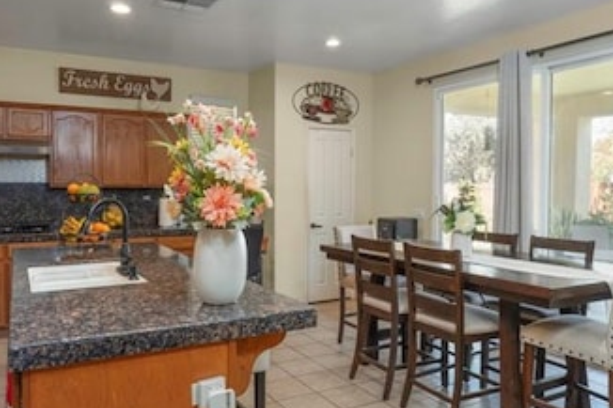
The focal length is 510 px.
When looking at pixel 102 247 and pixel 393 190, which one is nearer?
pixel 102 247

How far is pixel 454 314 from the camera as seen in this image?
293 centimetres

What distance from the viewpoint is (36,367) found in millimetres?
1262

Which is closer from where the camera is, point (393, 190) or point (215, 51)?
point (215, 51)

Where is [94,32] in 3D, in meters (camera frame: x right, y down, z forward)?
(-1.82, -1.47, 4.23)

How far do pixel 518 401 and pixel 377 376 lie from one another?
105 cm

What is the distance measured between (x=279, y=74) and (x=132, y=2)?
6.84 feet

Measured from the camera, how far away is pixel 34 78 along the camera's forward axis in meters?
4.74

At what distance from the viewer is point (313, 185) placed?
570 centimetres

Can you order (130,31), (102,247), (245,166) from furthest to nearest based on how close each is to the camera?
1. (130,31)
2. (102,247)
3. (245,166)

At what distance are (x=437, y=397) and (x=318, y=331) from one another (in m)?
1.74

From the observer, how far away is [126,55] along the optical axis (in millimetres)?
5007

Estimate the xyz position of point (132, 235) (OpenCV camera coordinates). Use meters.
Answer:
(-1.63, 0.29, 4.63)

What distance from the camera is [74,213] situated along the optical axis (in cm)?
482

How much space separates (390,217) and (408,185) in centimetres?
44

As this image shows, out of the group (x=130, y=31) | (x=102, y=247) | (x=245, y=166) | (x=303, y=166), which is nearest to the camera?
(x=245, y=166)

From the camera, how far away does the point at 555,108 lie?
431 cm

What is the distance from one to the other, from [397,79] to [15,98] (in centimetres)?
392

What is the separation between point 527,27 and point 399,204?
7.13 feet

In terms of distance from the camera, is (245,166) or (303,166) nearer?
(245,166)

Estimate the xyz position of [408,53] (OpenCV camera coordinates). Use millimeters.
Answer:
(1004, -1507, 5128)

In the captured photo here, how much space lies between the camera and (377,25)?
4.17 m

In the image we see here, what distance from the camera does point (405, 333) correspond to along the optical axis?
3.52 m
